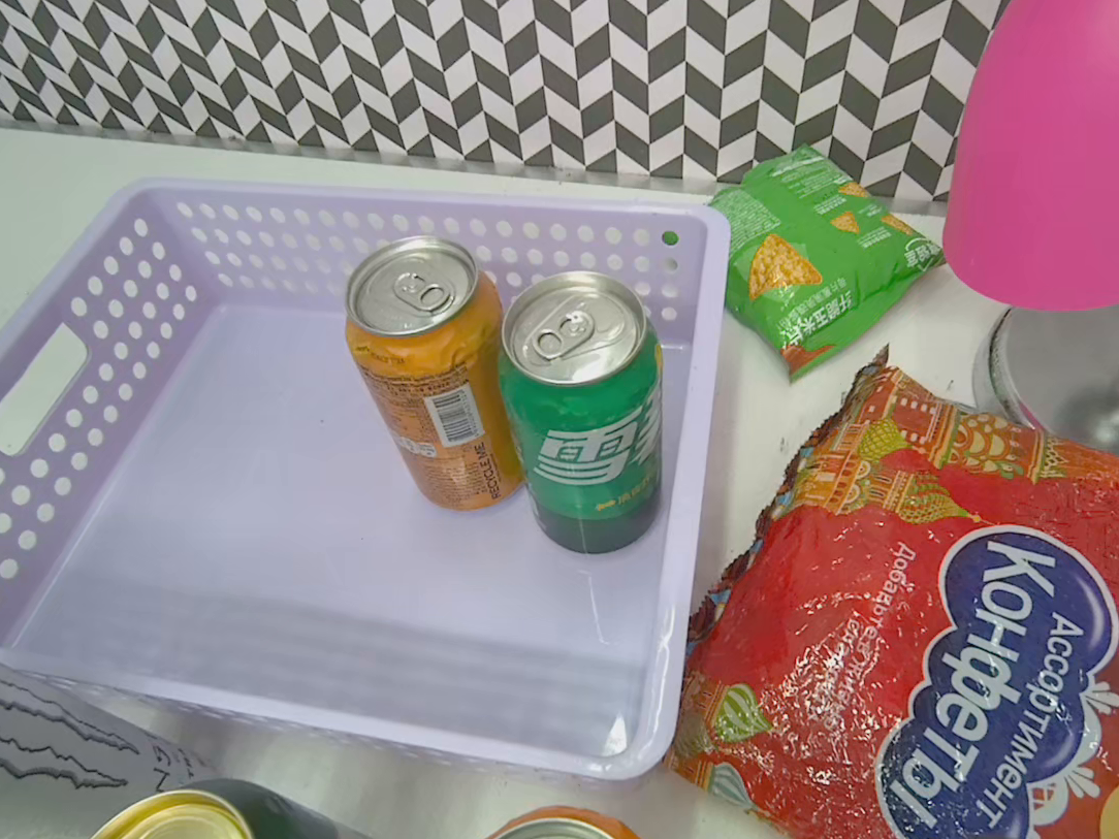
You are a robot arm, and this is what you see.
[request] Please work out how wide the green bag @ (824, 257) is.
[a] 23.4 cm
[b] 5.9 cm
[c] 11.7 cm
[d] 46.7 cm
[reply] [c] 11.7 cm
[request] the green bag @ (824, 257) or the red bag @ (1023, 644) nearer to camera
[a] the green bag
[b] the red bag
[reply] [b] the red bag
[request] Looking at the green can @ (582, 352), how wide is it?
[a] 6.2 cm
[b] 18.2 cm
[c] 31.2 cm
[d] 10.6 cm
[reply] [a] 6.2 cm
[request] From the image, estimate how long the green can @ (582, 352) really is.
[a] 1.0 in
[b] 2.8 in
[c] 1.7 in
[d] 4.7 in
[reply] [d] 4.7 in
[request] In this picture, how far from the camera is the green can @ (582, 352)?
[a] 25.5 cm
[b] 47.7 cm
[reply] [a] 25.5 cm
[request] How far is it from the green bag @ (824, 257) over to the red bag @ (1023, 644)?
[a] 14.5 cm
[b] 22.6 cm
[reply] [b] 22.6 cm
